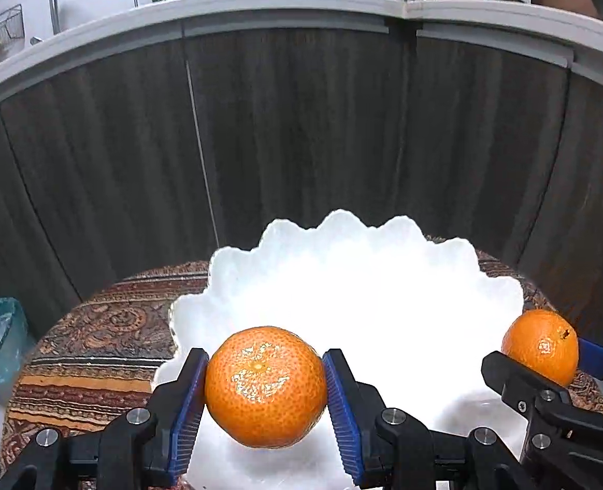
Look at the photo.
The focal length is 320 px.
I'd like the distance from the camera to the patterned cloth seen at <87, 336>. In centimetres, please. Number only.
25.8

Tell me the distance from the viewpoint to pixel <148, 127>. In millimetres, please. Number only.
528

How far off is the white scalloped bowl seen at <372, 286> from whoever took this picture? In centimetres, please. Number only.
29.7

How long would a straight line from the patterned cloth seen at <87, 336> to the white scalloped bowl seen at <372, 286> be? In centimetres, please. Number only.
28.9

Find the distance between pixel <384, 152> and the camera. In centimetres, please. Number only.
70.2

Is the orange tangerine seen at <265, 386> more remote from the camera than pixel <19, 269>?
No

